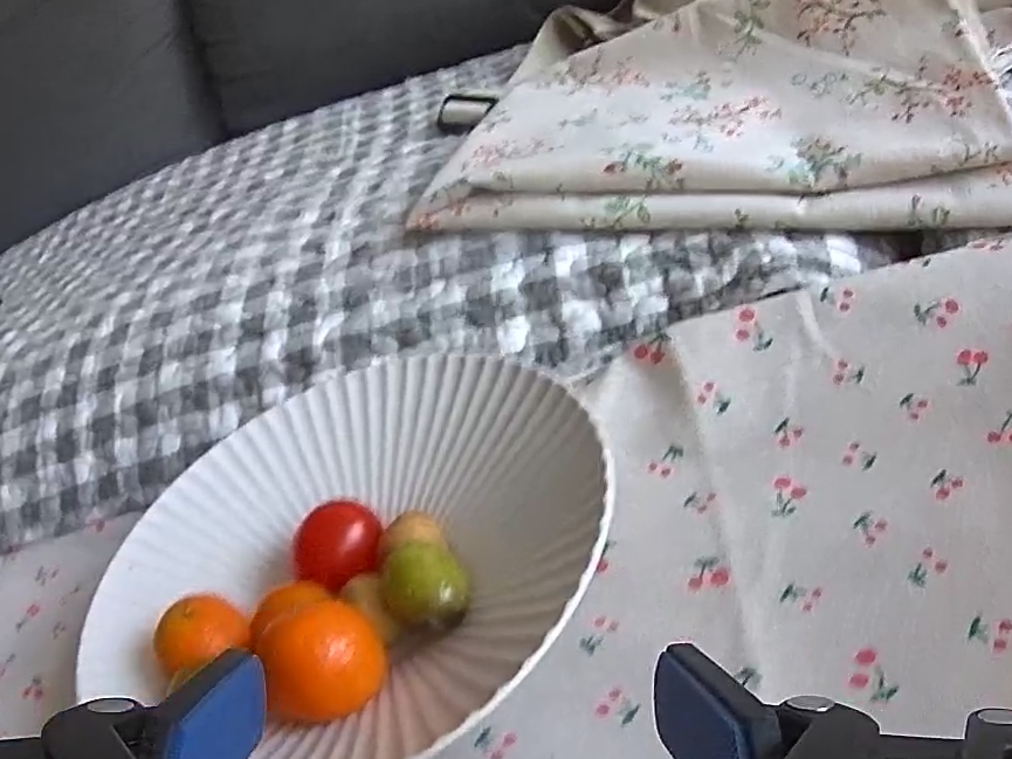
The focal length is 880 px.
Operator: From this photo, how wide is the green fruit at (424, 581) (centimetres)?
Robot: ~2.9 centimetres
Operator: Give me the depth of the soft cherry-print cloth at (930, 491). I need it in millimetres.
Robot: ~260 millimetres
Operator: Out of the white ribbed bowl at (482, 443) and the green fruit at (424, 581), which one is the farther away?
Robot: the white ribbed bowl
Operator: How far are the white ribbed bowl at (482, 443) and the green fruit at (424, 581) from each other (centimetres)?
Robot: ~7.7 centimetres
